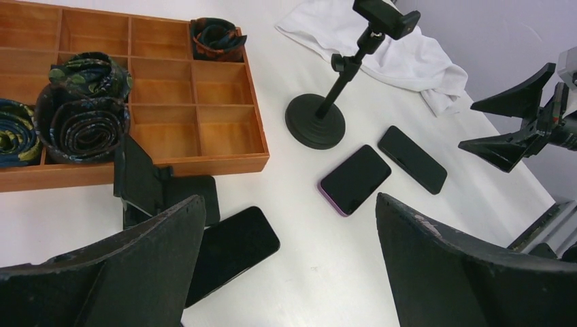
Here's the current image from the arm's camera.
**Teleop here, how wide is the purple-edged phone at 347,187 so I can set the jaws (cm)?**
7 centimeters

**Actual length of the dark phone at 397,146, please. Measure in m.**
0.14 meters

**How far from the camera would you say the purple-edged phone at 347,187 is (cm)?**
48 centimeters

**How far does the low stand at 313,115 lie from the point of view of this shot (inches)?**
20 inches

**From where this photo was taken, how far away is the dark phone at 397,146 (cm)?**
56 centimeters

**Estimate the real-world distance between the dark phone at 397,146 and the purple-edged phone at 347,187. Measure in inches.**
6 inches

